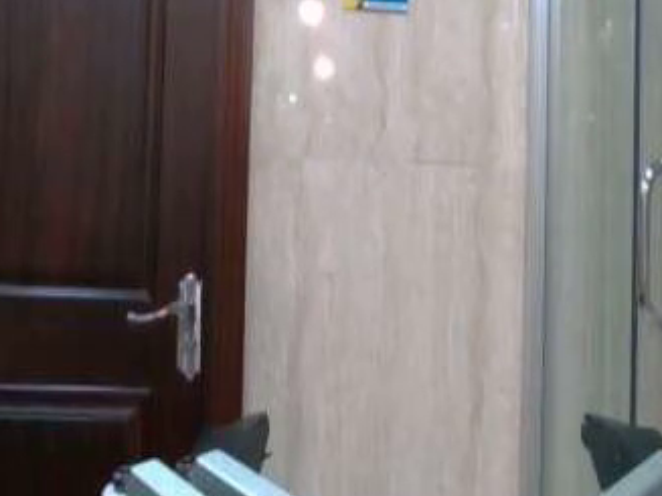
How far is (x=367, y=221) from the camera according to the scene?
46.38 inches

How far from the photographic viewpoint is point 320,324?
1177mm

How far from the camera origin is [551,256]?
113.0 centimetres

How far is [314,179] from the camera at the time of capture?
1.178 meters

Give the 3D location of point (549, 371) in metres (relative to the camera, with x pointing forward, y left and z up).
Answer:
(1.124, -0.385, -0.163)

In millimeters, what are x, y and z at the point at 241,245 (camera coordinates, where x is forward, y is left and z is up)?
(1158, 151, 4)

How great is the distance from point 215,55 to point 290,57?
133 mm

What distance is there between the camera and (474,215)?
118.0 cm

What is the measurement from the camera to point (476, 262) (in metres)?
1.179

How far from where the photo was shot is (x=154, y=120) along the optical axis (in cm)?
127.4

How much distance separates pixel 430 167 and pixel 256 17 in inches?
14.66

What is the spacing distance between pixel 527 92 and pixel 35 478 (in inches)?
41.60

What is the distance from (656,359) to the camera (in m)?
0.770

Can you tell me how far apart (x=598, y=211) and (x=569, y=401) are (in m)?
0.247

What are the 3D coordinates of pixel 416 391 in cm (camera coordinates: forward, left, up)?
(117.7, -15.5, -19.3)

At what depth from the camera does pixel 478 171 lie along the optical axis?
118.0cm

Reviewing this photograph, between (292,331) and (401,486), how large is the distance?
11.25 inches

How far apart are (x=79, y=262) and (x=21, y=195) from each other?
0.142m
